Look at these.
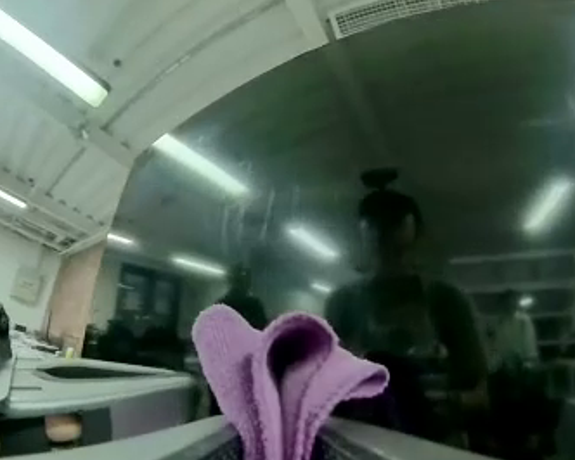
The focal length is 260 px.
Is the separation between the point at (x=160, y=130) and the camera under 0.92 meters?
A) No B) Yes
A
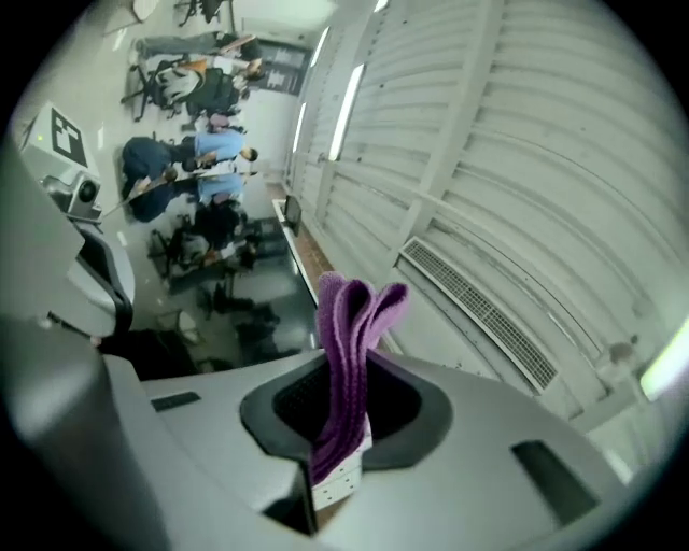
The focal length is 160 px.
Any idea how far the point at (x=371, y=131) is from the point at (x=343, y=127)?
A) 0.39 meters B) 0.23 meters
A
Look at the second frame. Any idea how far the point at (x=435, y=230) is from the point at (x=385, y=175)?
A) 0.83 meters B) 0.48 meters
A
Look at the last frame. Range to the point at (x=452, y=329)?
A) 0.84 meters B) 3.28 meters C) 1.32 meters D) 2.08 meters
A
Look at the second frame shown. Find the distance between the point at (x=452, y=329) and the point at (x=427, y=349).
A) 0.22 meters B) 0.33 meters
A
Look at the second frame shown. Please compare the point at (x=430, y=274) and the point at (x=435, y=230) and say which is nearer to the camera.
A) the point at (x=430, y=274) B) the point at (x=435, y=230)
A
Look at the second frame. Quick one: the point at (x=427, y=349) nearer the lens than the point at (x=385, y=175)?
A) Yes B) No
A
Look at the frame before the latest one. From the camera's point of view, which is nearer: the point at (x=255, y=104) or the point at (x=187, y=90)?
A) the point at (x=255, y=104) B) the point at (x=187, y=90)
A
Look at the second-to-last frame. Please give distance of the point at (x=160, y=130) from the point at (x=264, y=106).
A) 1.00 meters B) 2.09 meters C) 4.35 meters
B
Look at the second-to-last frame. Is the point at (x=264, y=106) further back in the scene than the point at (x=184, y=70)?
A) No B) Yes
A
